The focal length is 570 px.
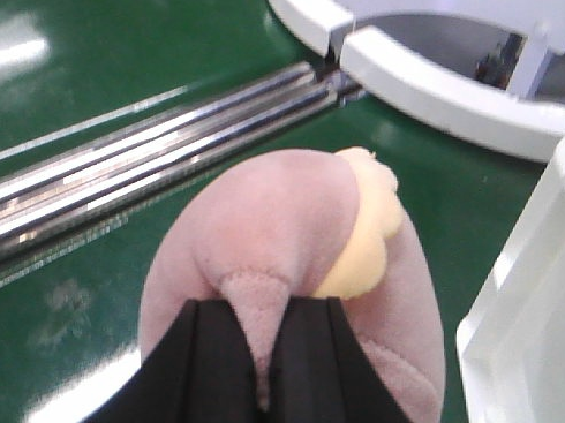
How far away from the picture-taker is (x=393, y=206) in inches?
5.36

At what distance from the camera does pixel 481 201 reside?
0.486 meters

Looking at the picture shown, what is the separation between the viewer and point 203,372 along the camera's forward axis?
0.293 ft

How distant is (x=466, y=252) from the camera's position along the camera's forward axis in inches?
17.76

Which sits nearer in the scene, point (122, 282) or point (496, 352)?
point (496, 352)

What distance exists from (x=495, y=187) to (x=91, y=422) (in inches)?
18.60

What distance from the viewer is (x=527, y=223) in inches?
11.94

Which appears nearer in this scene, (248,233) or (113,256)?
(248,233)

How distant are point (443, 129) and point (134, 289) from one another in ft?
1.041

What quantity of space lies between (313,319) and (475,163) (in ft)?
1.474

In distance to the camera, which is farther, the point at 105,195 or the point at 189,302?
the point at 105,195

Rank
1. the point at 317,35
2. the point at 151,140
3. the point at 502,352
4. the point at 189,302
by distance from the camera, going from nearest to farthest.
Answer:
the point at 189,302
the point at 502,352
the point at 151,140
the point at 317,35

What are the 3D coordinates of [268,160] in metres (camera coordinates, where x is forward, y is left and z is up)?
(0.136, 0.003, 0.012)

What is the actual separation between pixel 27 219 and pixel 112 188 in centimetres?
7.1

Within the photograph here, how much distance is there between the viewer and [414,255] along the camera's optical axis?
14.2cm

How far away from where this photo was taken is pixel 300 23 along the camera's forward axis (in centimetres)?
60.7

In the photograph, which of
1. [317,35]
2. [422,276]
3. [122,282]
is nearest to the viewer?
[422,276]

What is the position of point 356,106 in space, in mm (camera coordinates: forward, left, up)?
(564, -73, 104)

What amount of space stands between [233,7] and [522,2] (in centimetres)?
54.0

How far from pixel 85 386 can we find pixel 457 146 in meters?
0.371

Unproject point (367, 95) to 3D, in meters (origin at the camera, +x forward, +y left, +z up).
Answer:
(0.575, -0.085, 0.117)

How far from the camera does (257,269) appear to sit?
4.37 inches

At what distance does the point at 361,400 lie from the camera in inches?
3.27
